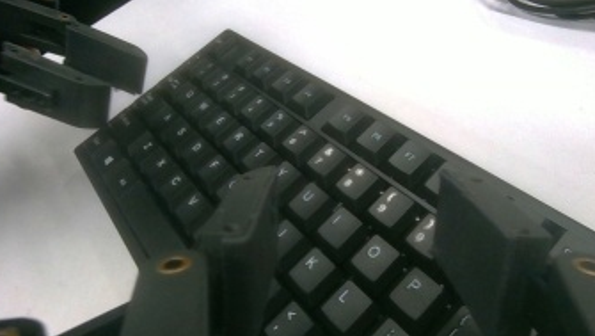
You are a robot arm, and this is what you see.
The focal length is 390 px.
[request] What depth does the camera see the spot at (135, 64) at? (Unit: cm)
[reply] Approx. 21.3 cm
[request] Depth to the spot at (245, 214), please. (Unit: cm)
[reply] Approx. 7.8 cm
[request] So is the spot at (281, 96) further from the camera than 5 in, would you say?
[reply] Yes
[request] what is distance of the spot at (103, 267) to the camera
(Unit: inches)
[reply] Approx. 8.0 in
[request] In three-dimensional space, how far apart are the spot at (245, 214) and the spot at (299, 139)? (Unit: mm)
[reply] Approx. 106 mm
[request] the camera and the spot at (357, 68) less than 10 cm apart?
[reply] No
